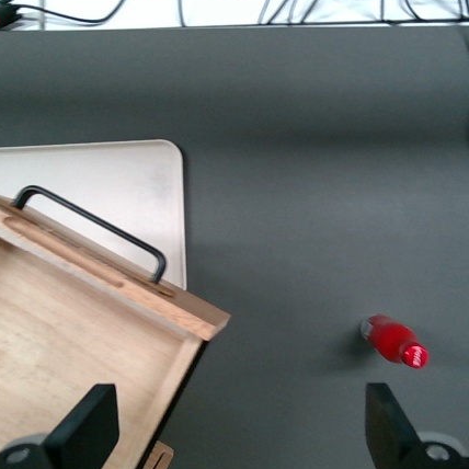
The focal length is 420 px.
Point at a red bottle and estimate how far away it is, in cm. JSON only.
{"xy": [393, 340], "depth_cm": 52.9}
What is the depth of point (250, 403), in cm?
67.0
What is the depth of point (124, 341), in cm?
46.7
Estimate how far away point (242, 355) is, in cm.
67.2
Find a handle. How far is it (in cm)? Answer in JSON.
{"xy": [31, 191], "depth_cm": 41.5}
